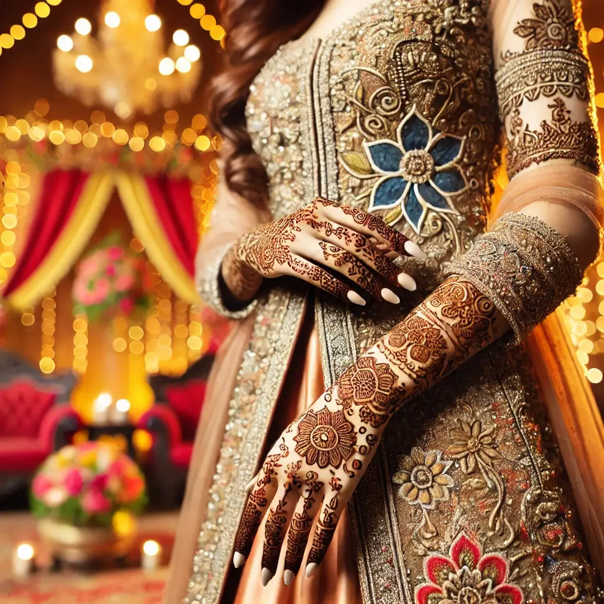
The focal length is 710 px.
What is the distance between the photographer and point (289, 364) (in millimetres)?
805

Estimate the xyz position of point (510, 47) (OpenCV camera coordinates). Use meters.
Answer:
(0.23, -0.28, 0.77)

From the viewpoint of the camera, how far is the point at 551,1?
76cm

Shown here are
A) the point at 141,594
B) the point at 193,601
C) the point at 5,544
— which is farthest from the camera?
the point at 5,544

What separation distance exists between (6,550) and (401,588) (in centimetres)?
371

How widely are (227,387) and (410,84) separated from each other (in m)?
0.42

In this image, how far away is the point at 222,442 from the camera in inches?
34.7

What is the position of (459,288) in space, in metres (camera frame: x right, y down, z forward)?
(0.14, -0.01, 0.65)

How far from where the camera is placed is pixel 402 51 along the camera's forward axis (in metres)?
0.78

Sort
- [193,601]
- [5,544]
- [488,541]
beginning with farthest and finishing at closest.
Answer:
[5,544] → [193,601] → [488,541]

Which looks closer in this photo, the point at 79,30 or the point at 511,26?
the point at 511,26

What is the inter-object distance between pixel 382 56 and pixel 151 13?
200 inches

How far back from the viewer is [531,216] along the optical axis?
0.68 meters

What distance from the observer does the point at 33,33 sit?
624cm

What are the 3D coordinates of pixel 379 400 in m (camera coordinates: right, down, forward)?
(0.07, 0.09, 0.62)

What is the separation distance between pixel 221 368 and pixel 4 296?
5.38 metres

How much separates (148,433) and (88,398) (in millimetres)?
1981

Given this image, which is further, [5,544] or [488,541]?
[5,544]

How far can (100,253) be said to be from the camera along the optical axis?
5258 millimetres

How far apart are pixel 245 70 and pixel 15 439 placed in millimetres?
4801

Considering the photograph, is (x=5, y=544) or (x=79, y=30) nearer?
(x=5, y=544)

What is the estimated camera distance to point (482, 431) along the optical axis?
701mm

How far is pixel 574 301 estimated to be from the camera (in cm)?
509
